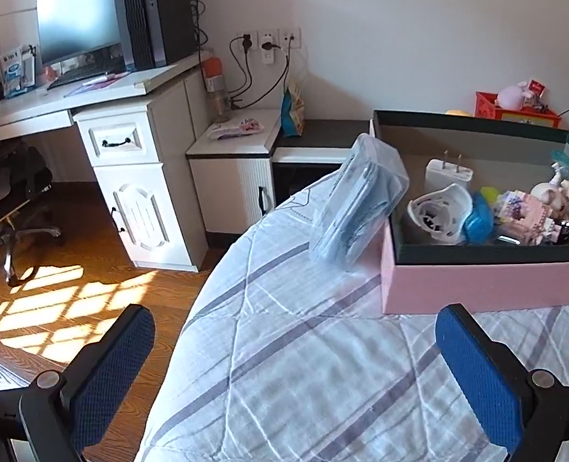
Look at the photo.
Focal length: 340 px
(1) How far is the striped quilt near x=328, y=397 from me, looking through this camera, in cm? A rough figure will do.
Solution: About 17 centimetres from the camera.
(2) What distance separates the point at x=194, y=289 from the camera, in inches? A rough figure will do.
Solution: 47 inches, roughly.
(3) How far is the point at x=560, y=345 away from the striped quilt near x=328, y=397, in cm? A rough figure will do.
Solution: The distance is about 16 centimetres.
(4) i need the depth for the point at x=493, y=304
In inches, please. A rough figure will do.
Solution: Maybe 8 inches.
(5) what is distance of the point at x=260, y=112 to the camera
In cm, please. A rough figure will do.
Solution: About 128 centimetres.
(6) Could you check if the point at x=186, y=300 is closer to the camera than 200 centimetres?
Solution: Yes
